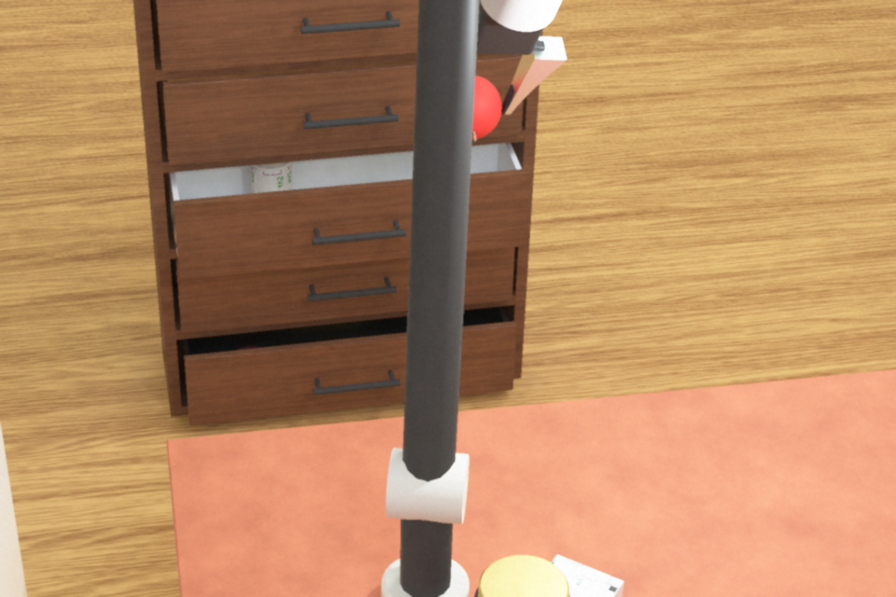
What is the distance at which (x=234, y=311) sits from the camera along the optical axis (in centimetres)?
294.1

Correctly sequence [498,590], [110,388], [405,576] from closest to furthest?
[498,590], [405,576], [110,388]

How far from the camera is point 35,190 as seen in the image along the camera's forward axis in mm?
3572

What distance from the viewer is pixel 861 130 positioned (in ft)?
12.544

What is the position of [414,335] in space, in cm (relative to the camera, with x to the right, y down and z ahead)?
(-2.8, 3.1, 160.9)

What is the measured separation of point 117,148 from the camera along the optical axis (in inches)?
145.56

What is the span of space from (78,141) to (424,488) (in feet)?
7.274

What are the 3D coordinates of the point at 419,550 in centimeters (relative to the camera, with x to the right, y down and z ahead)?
(-2.6, 23.0, 171.6)

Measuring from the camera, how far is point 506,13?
168.1 centimetres

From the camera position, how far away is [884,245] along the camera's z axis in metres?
3.496

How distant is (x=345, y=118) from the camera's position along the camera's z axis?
273.8 cm

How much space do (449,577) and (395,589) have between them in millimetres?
52

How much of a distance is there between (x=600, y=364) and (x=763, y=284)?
15.28 inches

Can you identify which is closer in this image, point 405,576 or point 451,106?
point 451,106

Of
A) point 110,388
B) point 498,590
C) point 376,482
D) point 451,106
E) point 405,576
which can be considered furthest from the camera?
point 110,388

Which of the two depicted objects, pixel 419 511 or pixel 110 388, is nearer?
pixel 419 511

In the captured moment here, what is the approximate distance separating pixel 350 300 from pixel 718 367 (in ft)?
2.162

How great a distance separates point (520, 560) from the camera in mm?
1665

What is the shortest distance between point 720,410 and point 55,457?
1.312 m

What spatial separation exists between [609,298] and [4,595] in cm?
171.4

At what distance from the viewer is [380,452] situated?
6.454 ft

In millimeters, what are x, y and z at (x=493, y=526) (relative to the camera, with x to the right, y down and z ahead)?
(45, 228, 1883)
